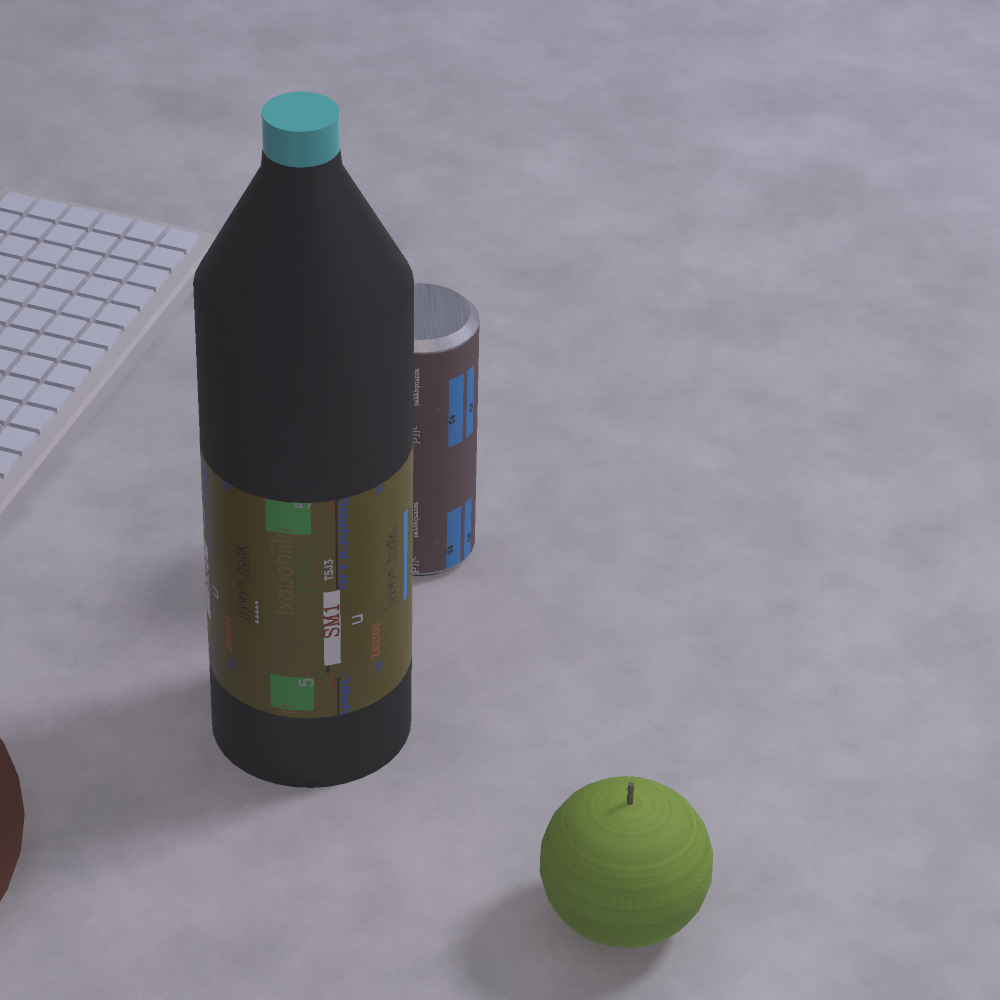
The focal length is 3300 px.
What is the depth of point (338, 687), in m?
1.390
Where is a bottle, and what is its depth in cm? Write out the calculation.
Position in the image: (306, 464)
Opposite edges: (200, 440), (412, 440)
Apparent size = 412 - 200 = 212 px
Real size ~ 8.6 cm
Distance = focal length * real size / apparent size = 3300 * 8.6 / 212 = 133.9 cm
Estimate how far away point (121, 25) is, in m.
1.942
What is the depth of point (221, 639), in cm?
139.5
